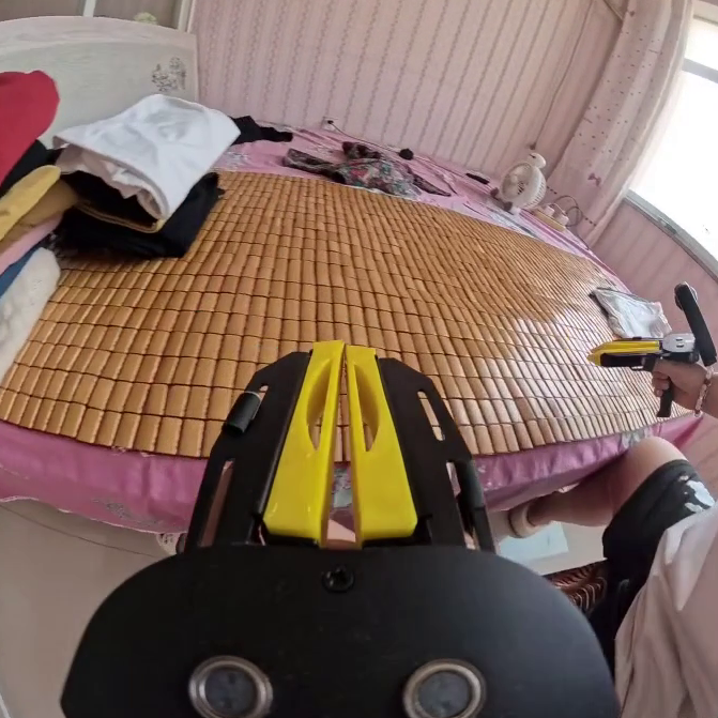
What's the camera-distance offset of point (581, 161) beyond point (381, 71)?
0.31 meters

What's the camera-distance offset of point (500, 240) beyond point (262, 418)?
0.91 meters

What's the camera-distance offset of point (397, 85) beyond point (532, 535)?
0.64 meters

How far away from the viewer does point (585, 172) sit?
1.73 meters

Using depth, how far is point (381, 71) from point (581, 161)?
1.74 meters

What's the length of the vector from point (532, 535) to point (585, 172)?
2.57 meters

